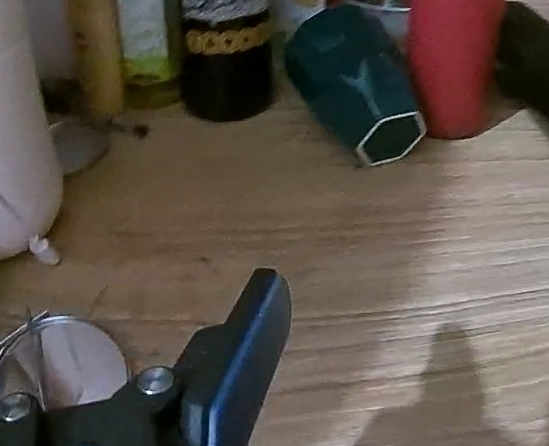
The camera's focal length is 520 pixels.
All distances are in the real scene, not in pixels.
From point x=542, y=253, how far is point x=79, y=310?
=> They're about 233 mm apart.
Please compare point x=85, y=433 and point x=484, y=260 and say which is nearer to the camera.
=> It looks like point x=85, y=433 is nearer.
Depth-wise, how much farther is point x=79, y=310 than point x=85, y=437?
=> Something like 155 mm.
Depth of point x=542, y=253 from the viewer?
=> It's about 242 mm away.
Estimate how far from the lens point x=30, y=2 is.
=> About 327 mm from the camera.
